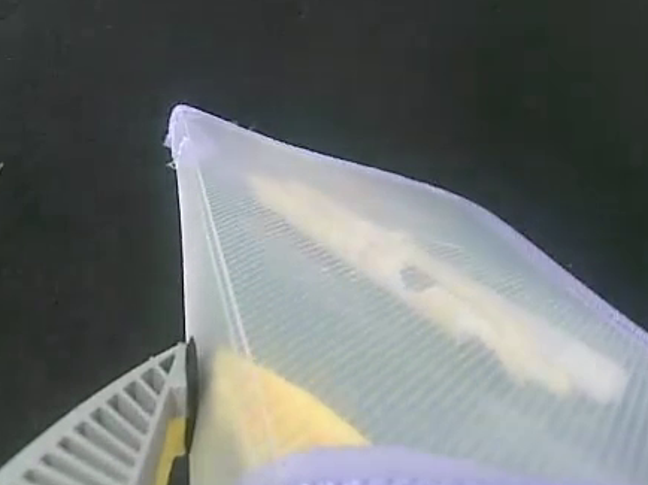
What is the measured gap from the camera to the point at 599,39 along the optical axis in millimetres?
315

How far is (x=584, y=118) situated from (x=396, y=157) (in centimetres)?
8.8

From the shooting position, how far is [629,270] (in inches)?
12.31

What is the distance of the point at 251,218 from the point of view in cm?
21.9

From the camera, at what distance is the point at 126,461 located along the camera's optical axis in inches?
3.80

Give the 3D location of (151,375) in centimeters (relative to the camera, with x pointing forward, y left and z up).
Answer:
(12.1, 3.1, -2.4)

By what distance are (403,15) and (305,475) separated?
244 millimetres

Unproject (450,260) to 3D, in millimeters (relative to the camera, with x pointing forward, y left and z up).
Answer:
(253, -46, -7)

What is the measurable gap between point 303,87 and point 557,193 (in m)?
0.12

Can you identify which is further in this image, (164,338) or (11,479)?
(164,338)

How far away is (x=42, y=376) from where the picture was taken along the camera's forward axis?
0.842 ft

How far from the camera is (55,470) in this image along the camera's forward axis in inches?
3.64

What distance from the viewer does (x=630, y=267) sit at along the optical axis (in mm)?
313

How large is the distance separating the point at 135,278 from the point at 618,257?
8.26 inches

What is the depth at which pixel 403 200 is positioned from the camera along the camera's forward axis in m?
0.28

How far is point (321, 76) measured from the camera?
0.29 m

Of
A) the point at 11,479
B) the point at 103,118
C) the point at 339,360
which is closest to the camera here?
the point at 11,479

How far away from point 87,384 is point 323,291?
11.6cm

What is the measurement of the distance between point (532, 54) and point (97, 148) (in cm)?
19.1

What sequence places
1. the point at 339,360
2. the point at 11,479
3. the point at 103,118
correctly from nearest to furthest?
the point at 11,479
the point at 339,360
the point at 103,118

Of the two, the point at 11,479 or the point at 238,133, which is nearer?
the point at 11,479

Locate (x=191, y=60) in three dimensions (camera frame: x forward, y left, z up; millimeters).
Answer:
(275, 54, 74)

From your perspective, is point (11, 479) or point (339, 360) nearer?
point (11, 479)
